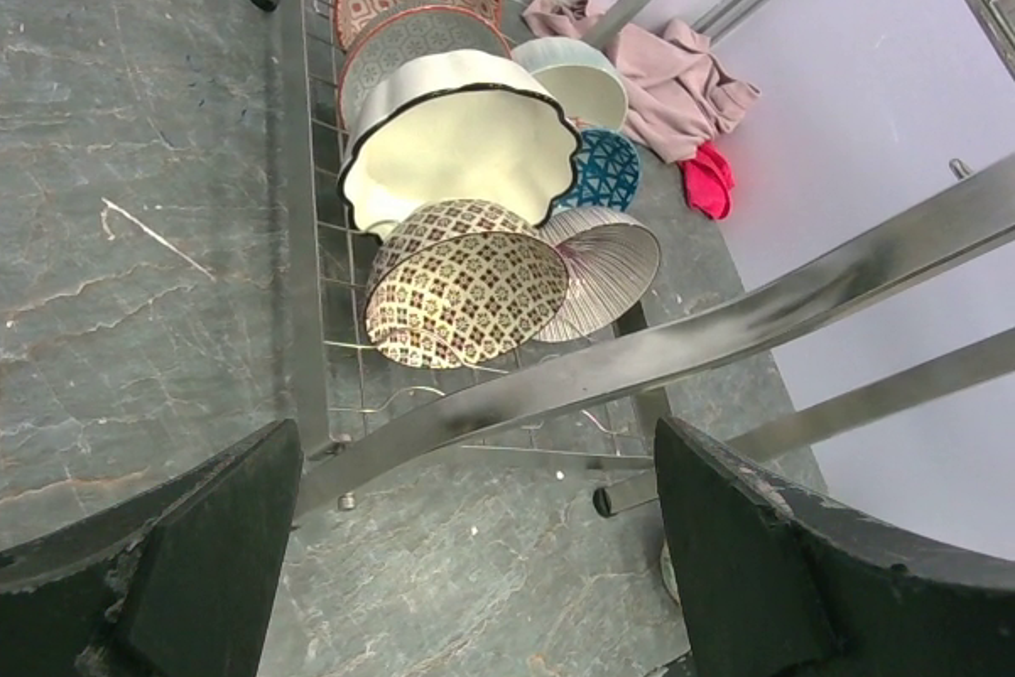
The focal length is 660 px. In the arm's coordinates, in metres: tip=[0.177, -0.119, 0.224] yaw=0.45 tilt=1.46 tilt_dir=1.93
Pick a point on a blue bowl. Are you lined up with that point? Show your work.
Blue bowl: pixel (607, 161)
Going straight down, the gripper lands at: (171, 590)
Gap right in the image: about 0.195 m
Gap up in the image: about 0.298 m
Image right, in the arm's axes = (cos(yaw), sin(yaw)) = (cos(0.45), sin(0.45)) = (0.900, 0.435)
Image up, in the arm's axes = (-sin(yaw), cos(yaw)) = (-0.435, 0.900)
Move = gap right * image right + gap up * image up = 0.195 * (0.900, 0.435) + 0.298 * (-0.435, 0.900) = (0.046, 0.353) m
Target = tip + move = (0.177, -0.119) + (0.046, 0.353) = (0.223, 0.234) m
Length of the move = sqrt(0.046^2 + 0.353^2) = 0.356 m
Lined up (within 0.02 m)? 0.356 >= 0.02, so no
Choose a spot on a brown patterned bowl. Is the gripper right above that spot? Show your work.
Brown patterned bowl: pixel (465, 284)
Going straight down, the gripper lands at: (171, 590)
Gap right in the image: about 0.106 m
Gap up in the image: about 0.174 m
Image right, in the arm's axes = (cos(yaw), sin(yaw)) = (cos(0.45), sin(0.45)) = (0.900, 0.435)
Image up, in the arm's axes = (-sin(yaw), cos(yaw)) = (-0.435, 0.900)
Move = gap right * image right + gap up * image up = 0.106 * (0.900, 0.435) + 0.174 * (-0.435, 0.900) = (0.020, 0.203) m
Target = tip + move = (0.177, -0.119) + (0.020, 0.203) = (0.197, 0.084) m
Length of the move = sqrt(0.020^2 + 0.203^2) = 0.204 m
Lined up (within 0.02 m)? 0.204 >= 0.02, so no
